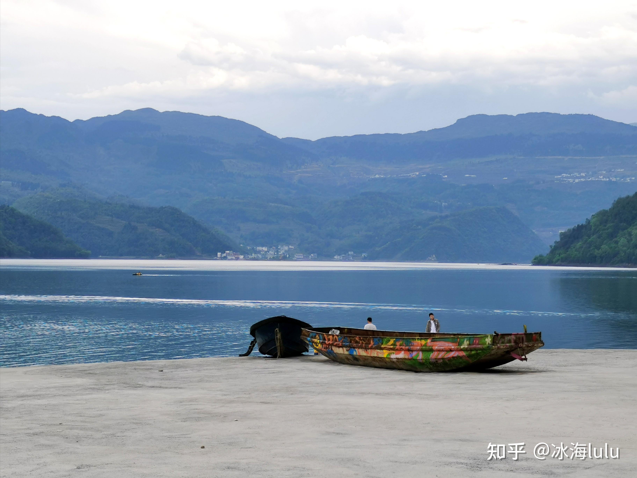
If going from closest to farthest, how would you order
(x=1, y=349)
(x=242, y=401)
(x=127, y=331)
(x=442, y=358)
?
(x=242, y=401), (x=442, y=358), (x=1, y=349), (x=127, y=331)

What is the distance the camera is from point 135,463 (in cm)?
1498

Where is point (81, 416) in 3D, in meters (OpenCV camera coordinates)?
(-6.68, 4.99, 21.30)

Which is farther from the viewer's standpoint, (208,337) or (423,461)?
(208,337)

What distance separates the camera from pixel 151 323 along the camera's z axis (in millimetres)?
78688

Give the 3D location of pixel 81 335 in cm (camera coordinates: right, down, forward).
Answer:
(-2062, 836, 6581)

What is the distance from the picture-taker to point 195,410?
22000mm

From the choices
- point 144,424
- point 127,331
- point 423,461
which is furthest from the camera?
point 127,331

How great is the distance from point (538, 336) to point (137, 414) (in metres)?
16.4

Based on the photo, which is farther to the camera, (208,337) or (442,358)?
(208,337)

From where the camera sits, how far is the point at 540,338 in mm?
29797

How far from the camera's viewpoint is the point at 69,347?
5672 centimetres

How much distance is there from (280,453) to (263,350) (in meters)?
26.7

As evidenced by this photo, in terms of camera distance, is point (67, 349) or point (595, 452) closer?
point (595, 452)

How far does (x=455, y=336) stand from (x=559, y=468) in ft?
58.9

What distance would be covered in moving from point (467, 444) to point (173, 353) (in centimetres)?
3917

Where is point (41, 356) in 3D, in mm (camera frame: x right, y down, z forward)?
(-18630, 7917, 50875)

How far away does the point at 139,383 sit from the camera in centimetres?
3022

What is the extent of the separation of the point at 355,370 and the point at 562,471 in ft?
64.5

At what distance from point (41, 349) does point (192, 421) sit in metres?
38.6

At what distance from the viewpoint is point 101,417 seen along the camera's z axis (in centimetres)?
2108

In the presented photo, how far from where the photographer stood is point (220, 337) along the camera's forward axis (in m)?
64.2

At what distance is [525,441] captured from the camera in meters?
16.1
